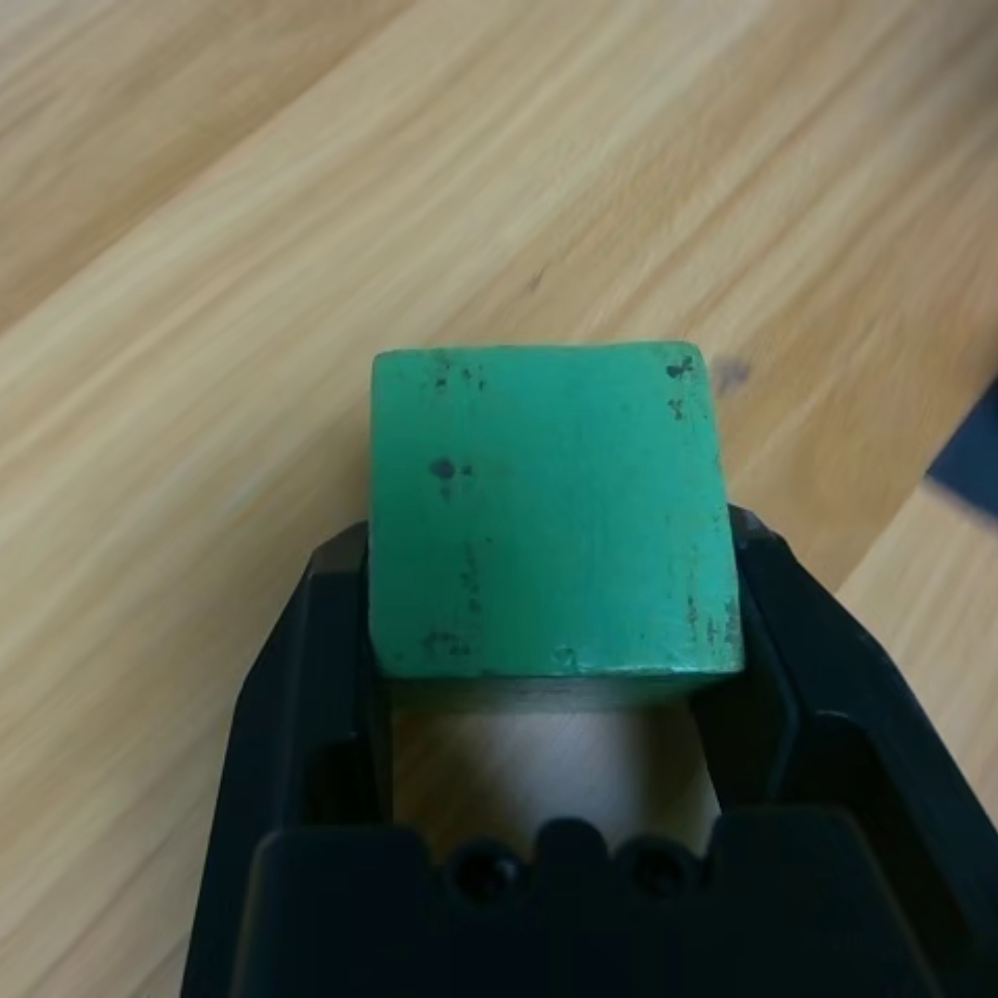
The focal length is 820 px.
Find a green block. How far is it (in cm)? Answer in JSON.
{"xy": [552, 512], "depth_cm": 9.9}
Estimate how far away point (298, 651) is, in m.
0.096
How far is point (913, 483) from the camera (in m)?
0.152
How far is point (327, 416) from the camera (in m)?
0.162
